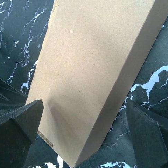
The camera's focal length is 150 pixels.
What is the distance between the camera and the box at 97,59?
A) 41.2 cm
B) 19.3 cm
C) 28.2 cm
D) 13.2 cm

D

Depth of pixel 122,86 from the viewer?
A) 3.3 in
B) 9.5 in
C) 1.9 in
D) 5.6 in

D

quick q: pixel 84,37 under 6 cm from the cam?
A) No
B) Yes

A

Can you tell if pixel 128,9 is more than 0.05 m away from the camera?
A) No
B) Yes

B

